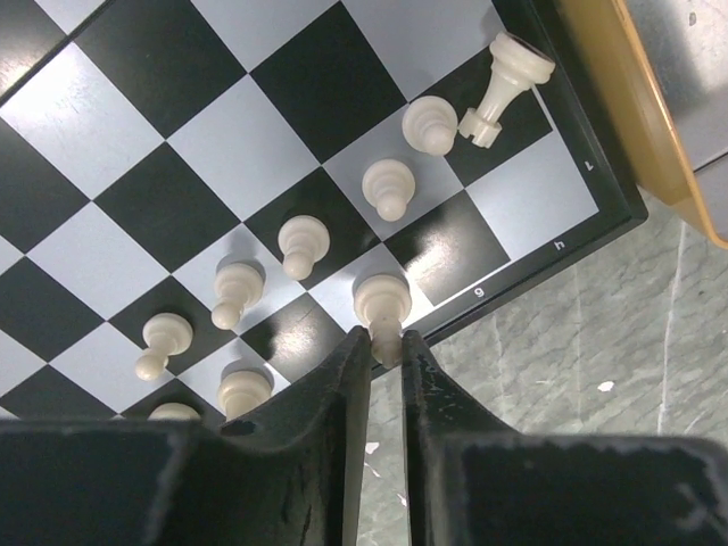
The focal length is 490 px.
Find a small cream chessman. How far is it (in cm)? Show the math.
Position in the image: (523, 68)
Endpoints: (471, 137), (529, 45)
Size in pixels = √((529 - 471)² + (137 - 45)²) = 109 px
Physical size ≈ 2.7 cm
Depth = focal length × physical size / size in pixels = 490 × 2.7 / 109 = 12.1 cm
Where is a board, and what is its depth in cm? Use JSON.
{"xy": [155, 124], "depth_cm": 13.8}
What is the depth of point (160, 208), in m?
0.151
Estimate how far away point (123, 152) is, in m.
0.142
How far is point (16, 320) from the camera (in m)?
0.167
